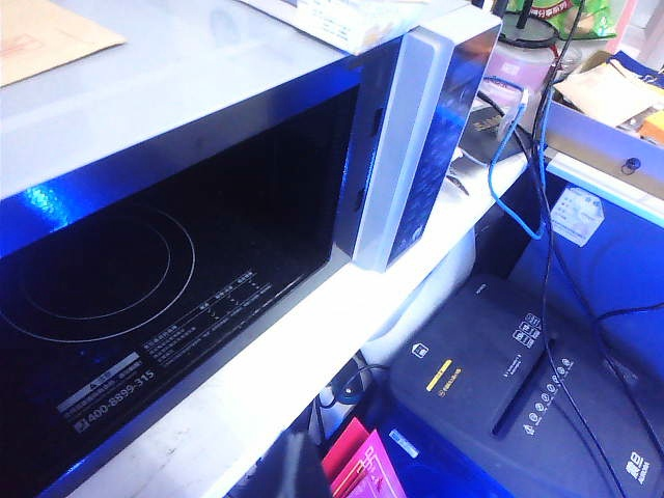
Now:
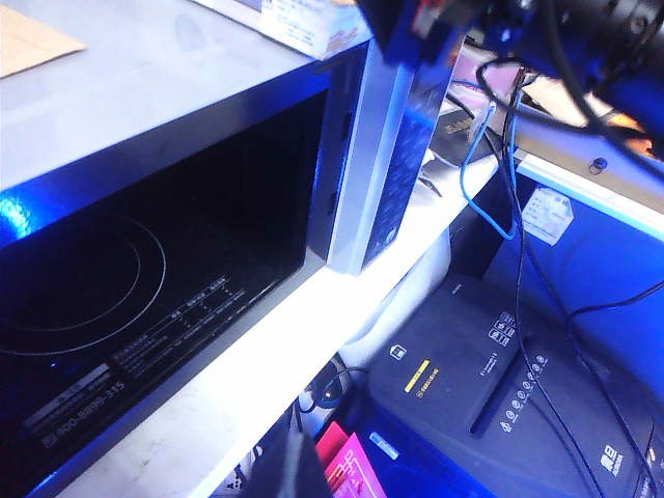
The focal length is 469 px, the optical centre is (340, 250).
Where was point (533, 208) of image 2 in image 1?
[563, 207]
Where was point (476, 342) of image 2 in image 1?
[500, 343]
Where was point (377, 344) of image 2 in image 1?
[399, 342]
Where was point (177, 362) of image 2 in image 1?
[205, 353]
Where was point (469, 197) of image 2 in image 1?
[497, 196]
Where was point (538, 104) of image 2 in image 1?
[570, 102]
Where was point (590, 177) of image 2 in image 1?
[623, 178]
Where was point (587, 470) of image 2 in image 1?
[612, 476]
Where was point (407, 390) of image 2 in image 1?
[428, 389]
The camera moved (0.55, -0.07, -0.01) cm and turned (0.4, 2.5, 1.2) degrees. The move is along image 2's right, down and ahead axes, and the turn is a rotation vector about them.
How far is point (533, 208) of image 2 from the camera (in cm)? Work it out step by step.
Same point in image 1: (563, 207)
Lens distortion: small
Without the rotation = (563, 207) rotated by (-0.4, -2.5, -1.2) degrees = (537, 207)
Disparity in x = 537 - 533 = 4 px, too small to triangulate
Depth ≈ 75.6 cm
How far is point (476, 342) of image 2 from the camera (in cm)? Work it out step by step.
Same point in image 1: (500, 343)
Lens distortion: small
Without the rotation = (500, 343) rotated by (-0.4, -2.5, -1.2) degrees = (480, 342)
Disparity in x = 480 - 476 = 4 px, too small to triangulate
Depth ≈ 77.9 cm
